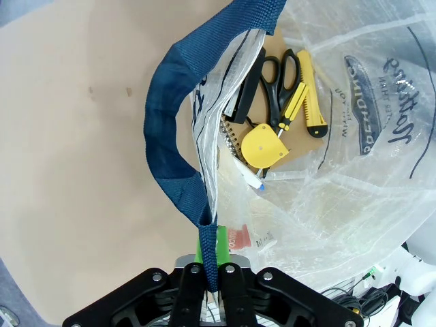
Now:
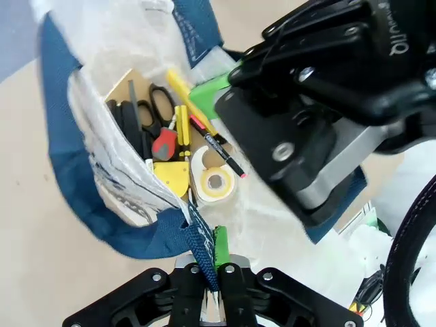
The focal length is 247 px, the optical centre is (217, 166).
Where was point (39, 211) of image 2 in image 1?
[107, 122]
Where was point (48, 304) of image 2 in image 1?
[77, 229]
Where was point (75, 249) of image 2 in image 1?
[135, 174]
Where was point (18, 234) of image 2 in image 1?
[71, 142]
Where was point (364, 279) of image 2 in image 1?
[372, 289]
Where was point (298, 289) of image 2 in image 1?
on the gripper
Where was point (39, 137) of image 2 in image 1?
[133, 44]
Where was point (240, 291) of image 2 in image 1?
on the gripper
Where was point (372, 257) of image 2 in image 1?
[391, 269]
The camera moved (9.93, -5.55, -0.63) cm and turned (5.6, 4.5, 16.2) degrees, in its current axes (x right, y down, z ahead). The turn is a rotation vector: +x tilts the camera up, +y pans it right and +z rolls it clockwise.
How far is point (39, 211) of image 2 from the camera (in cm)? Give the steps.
Same point in image 1: (107, 122)
Lens distortion: too large to triangulate
Depth by eye ≈ 32.5 cm
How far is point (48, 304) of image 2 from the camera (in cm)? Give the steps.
Same point in image 1: (77, 229)
Lens distortion: too large to triangulate
Depth by eye ≈ 32.8 cm
